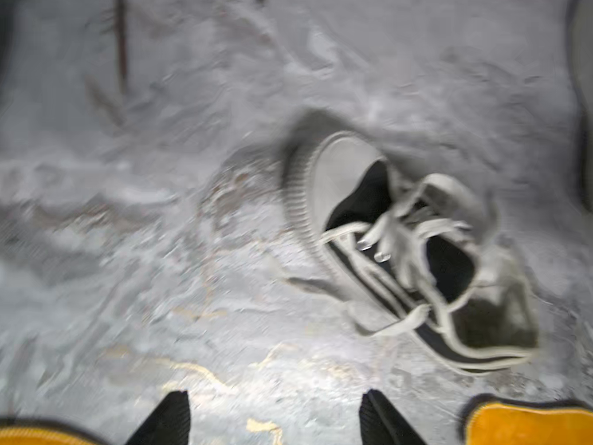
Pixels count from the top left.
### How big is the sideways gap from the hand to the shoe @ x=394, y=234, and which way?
Roughly 8.1cm to the right.

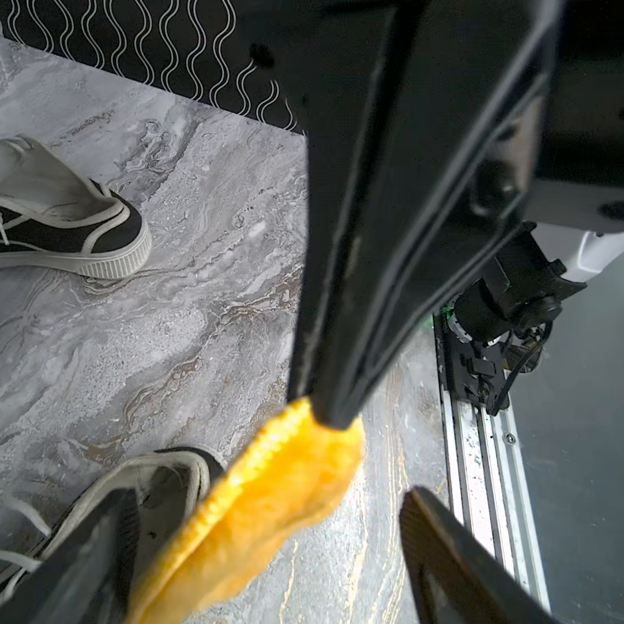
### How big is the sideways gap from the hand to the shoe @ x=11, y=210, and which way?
Roughly 21.6cm to the left.

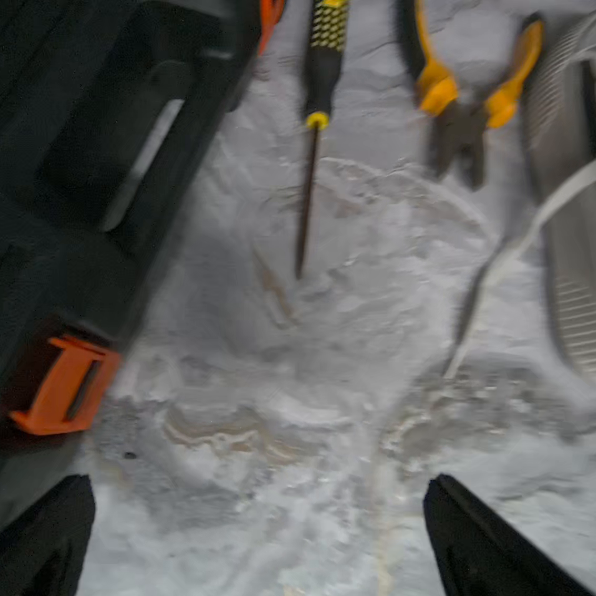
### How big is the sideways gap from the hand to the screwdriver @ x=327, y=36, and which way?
Roughly 4.3cm to the right.

